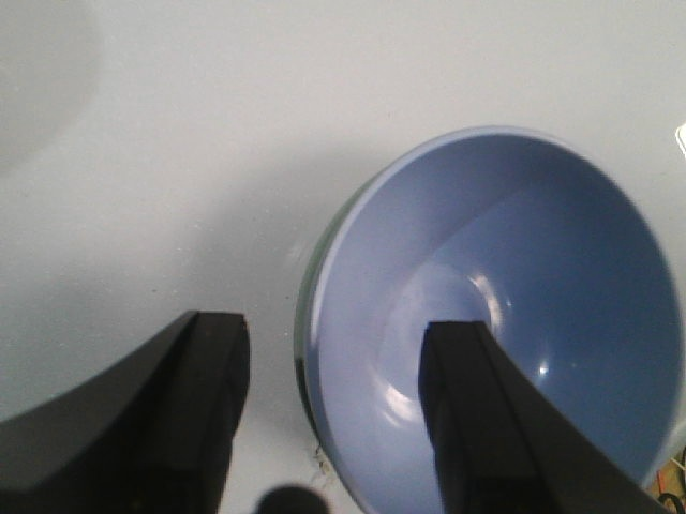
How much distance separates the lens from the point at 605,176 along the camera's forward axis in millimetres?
175

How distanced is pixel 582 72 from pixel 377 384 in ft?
0.570

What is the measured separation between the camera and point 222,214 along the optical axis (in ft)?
0.695

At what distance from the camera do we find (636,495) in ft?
0.218

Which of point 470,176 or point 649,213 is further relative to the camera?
point 649,213

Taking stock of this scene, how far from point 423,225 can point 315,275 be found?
0.070 m

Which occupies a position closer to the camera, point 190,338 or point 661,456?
point 190,338

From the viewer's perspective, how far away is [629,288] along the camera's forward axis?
0.614ft

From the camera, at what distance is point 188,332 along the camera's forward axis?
4.10 inches

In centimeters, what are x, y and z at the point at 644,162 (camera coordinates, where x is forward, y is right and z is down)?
(25.2, 14.3, -3.4)

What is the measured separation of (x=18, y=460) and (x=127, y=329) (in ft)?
0.477

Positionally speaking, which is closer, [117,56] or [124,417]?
[124,417]

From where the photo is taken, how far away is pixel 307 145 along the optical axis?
0.220 m

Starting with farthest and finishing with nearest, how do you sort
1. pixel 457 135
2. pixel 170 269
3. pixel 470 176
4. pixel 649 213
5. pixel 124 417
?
pixel 649 213
pixel 170 269
pixel 470 176
pixel 457 135
pixel 124 417

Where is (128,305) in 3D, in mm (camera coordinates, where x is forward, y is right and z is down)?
(203, -83, 28)

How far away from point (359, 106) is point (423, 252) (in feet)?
0.230

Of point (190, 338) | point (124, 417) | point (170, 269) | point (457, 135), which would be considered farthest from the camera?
point (170, 269)

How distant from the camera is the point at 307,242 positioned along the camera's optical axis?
21.7cm

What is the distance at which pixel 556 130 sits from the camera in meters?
0.244

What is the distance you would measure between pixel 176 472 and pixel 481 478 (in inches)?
1.64

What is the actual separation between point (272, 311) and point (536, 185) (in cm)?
11.2

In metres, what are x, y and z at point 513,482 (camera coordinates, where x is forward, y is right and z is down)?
(0.072, 0.023, 0.034)

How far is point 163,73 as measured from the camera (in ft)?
0.692
